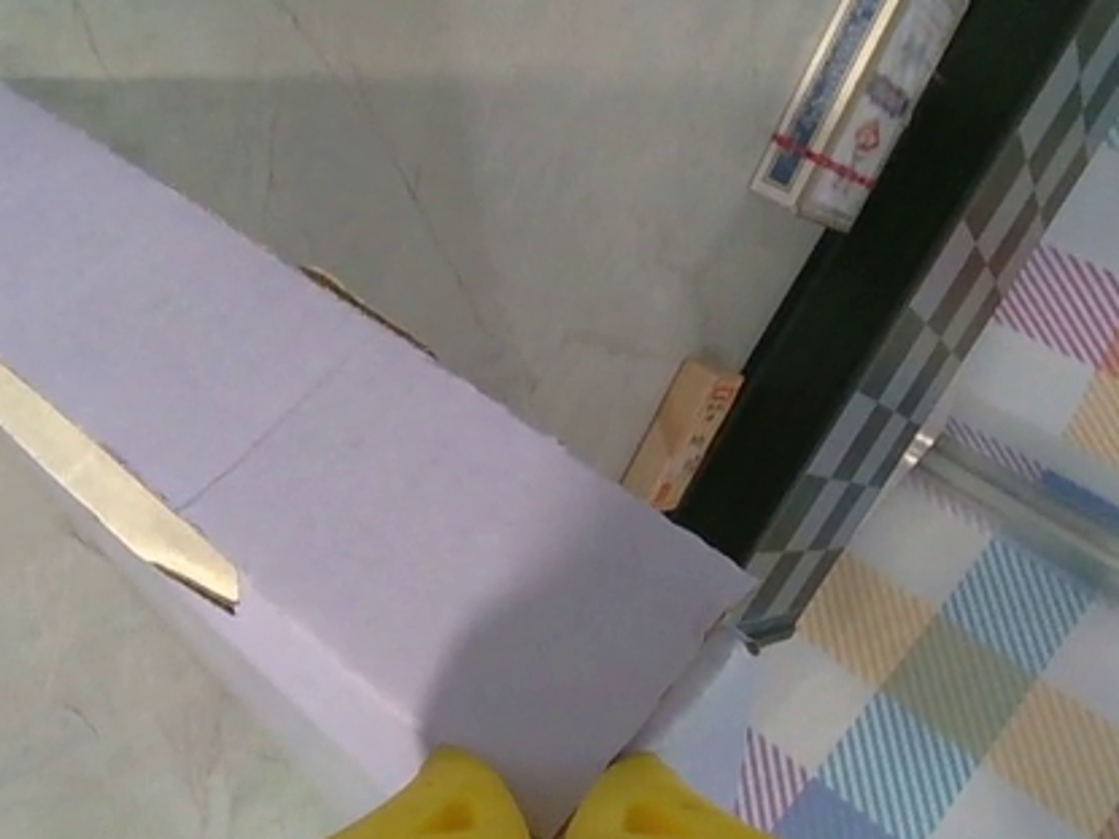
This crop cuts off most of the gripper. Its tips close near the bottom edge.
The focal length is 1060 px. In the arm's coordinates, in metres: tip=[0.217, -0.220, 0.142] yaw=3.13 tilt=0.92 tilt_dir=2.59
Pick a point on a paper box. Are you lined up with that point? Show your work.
Paper box: at (448, 581)
Going straight down, the gripper lands at: (343, 653)
Offset right in the picture ≈ 0.011 m
Offset up in the picture ≈ 0.005 m
Picture right, in the arm's axes = (cos(yaw), sin(yaw)) = (cos(3.13), sin(3.13)) = (-1.000, 0.012)
Picture up, in the arm's axes = (-sin(yaw), cos(yaw)) = (-0.012, -1.000)
Move = offset right × picture right + offset up × picture up = 0.011 × (-1.000, 0.012) + 0.005 × (-0.012, -1.000) = (-0.011, -0.005) m
New position = tip + move = (0.217, -0.220) + (-0.011, -0.005) = (0.206, -0.225) m
Length of the move = √((-0.011)² + (-0.005)²) = 0.012 m
Lined up (within 0.02 m)? 0.012 < 0.02, so yes
